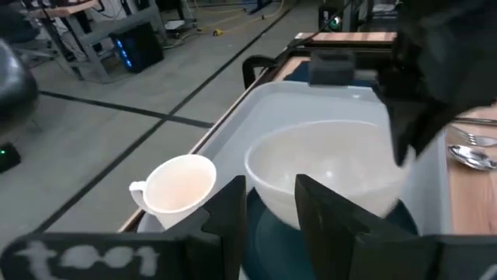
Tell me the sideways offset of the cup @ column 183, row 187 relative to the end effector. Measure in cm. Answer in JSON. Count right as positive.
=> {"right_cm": -9.3}
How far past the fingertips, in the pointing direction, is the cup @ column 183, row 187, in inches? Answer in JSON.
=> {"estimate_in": 7.0}
